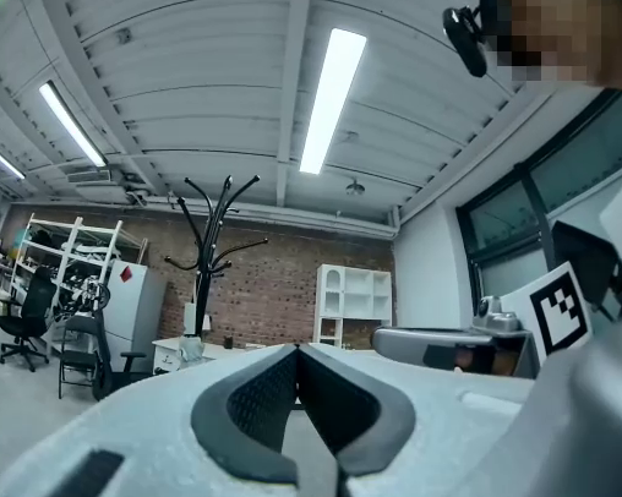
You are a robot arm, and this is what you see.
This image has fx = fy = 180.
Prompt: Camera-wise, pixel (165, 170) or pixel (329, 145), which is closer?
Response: Should be pixel (329, 145).

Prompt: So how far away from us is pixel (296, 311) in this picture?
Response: 2.39 m.

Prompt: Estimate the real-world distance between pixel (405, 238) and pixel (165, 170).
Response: Approximately 3.66 m.

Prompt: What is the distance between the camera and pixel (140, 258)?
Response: The camera is 2.09 m from pixel (140, 258).

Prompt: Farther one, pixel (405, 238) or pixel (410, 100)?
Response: It would be pixel (405, 238).

